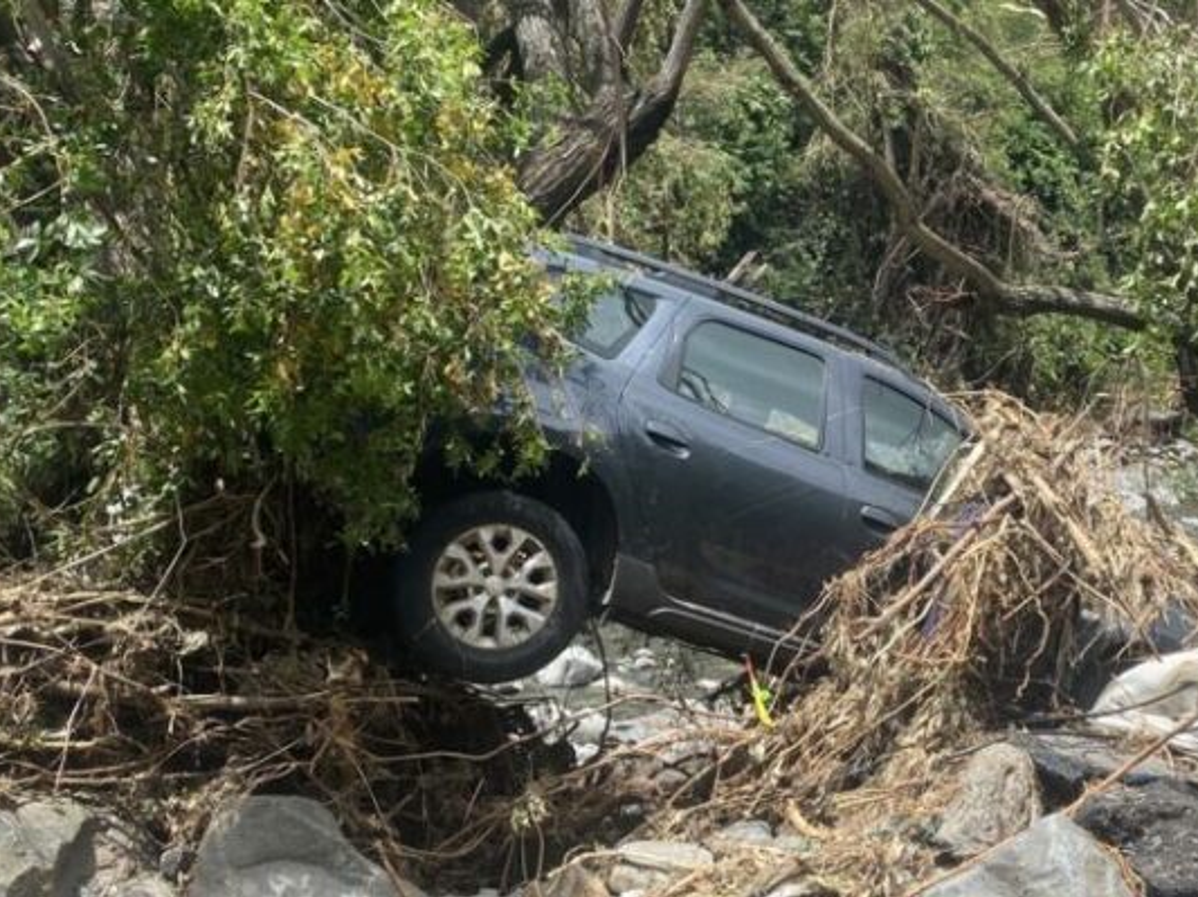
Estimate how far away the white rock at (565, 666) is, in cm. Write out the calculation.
Endpoints: (545, 687), (591, 649)
True span ≈ 28.8 cm
Apparent span = √((591 - 545)² + (687 - 649)²) = 60 px
Focal length ≈ 2430 px
Distance = focal length · true span / apparent span = 2430 · 28.8 / 60 = 1166.4 cm
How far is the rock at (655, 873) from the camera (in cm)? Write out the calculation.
Endpoints: (609, 870), (712, 869)
True span ≈ 35.7 cm
Apparent span = √((712 - 609)² + (870 - 869)²) = 103 px
Distance = focal length · true span / apparent span = 2430 · 35.7 / 103 = 842.2 cm
